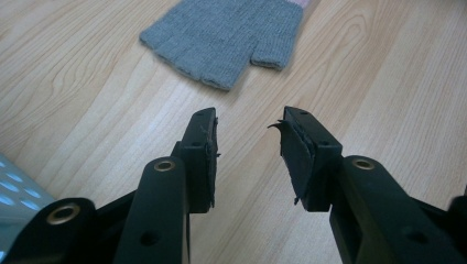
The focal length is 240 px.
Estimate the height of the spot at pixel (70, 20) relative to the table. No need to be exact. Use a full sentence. Relative to the table, the height of the spot at pixel (70, 20) is 0.00 m.
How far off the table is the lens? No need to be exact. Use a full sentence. The camera is 0.15 m above the table.
